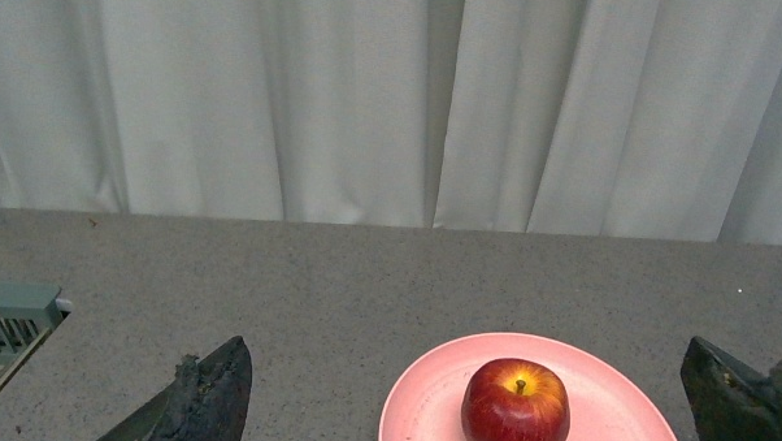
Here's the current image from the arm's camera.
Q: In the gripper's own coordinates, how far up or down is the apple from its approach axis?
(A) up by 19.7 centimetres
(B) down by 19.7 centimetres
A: B
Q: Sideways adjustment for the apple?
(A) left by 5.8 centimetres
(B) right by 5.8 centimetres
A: B
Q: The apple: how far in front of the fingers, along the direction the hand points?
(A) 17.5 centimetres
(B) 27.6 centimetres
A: A
